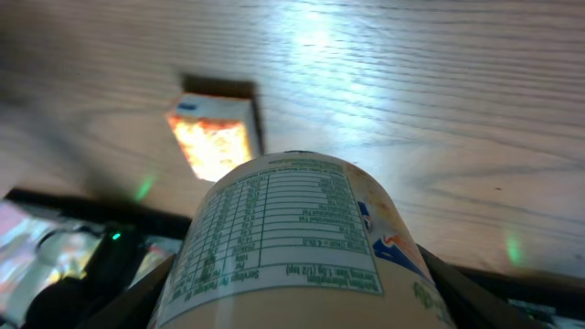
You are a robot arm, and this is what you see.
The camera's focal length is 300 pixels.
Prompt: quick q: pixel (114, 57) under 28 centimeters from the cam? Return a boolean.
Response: True

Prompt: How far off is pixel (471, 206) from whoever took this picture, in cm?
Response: 24 centimeters

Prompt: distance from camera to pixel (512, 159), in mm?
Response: 193 millimeters

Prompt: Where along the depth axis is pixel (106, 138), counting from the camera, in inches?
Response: 11 inches

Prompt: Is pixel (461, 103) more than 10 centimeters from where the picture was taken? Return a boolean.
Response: True

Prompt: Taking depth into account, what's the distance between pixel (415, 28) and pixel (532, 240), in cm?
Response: 24 centimeters

